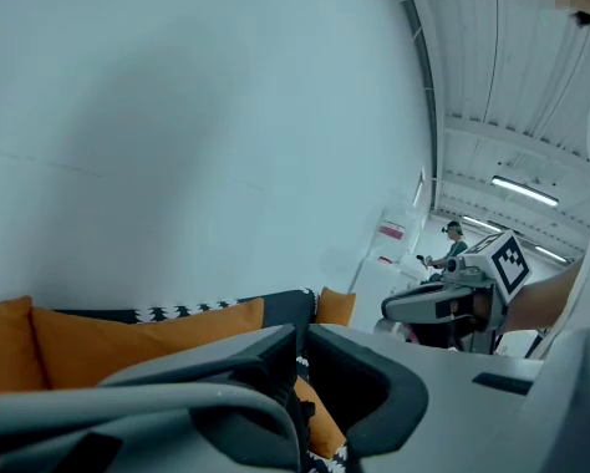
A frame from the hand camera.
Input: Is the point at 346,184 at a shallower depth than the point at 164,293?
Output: No.
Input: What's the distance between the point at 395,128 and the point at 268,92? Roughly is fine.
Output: 1093 millimetres.
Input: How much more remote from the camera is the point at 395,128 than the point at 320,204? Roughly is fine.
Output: 343 millimetres.
